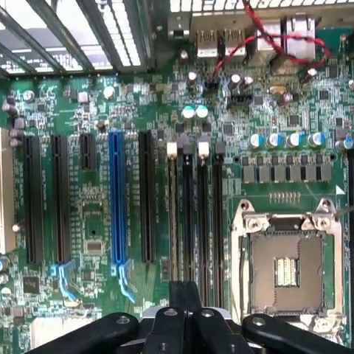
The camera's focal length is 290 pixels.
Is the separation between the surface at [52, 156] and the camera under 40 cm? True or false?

true

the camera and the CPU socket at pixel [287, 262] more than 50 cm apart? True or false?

false

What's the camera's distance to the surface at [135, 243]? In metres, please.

approximately 0.206 m

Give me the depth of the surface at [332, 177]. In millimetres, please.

approximately 209 mm

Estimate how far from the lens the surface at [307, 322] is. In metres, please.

approximately 0.206 m

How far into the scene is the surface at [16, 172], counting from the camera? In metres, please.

approximately 0.203 m

